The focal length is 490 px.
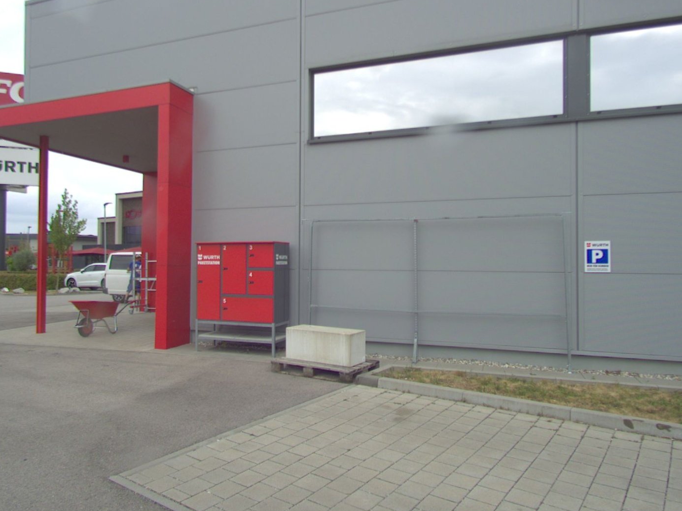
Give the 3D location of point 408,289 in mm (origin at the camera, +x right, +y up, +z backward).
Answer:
(977, -480, -7268)

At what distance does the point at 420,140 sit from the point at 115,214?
54411 millimetres

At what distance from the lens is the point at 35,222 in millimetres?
9909

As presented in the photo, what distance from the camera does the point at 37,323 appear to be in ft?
38.7

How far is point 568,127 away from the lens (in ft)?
21.9

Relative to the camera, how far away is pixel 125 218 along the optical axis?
5435 cm

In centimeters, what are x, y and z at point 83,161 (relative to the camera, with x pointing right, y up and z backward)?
(-654, 231, -1212)

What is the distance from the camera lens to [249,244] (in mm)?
7330

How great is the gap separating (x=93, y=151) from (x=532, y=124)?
9.52 metres

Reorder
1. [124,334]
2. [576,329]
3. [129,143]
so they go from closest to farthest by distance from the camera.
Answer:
[576,329], [124,334], [129,143]

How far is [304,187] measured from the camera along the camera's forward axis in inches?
307

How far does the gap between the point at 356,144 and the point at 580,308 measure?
3822 millimetres

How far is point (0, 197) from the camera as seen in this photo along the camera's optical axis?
45914 millimetres

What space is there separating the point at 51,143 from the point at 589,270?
10694 millimetres

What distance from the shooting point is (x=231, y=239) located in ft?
26.9

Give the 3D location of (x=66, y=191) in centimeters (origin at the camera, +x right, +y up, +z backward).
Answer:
(-1620, 363, -2819)

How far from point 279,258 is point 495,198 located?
128 inches

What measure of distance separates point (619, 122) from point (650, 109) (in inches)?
14.1

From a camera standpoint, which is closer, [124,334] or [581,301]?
[581,301]

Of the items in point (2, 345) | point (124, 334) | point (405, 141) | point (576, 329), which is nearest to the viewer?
point (576, 329)

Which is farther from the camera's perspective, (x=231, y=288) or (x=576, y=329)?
(x=231, y=288)

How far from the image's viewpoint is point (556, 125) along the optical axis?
6.69m

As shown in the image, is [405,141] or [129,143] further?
[129,143]
